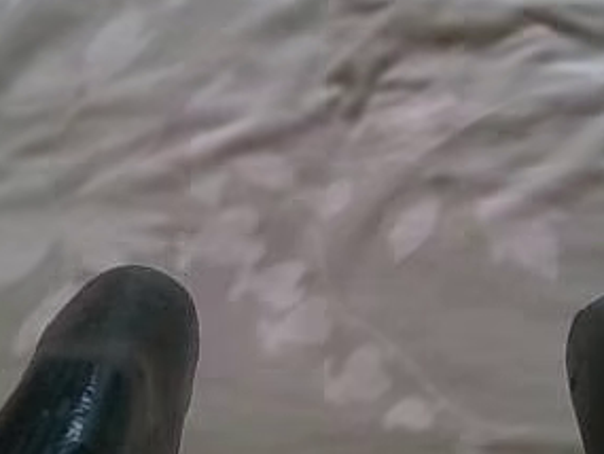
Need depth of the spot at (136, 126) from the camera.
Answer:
It's 35.6 cm away.
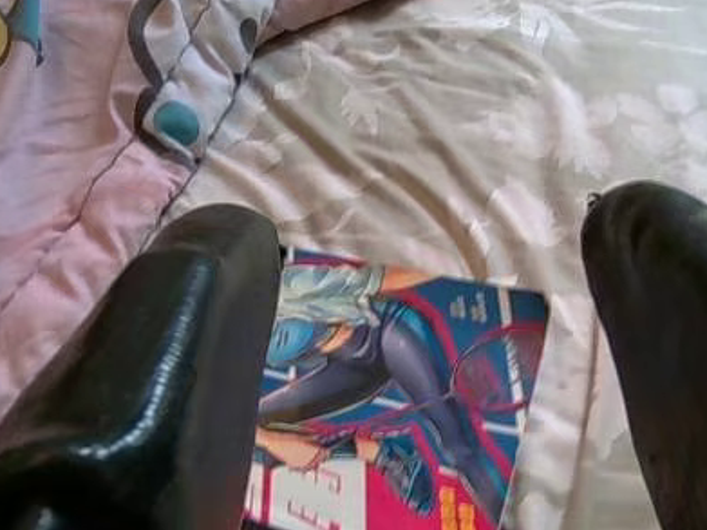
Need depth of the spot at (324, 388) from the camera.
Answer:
It's 35.0 cm away.
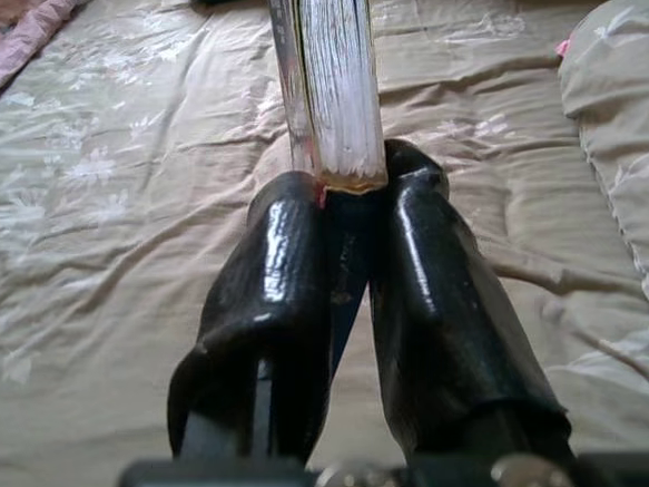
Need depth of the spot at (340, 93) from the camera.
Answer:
It's 8.2 cm away.
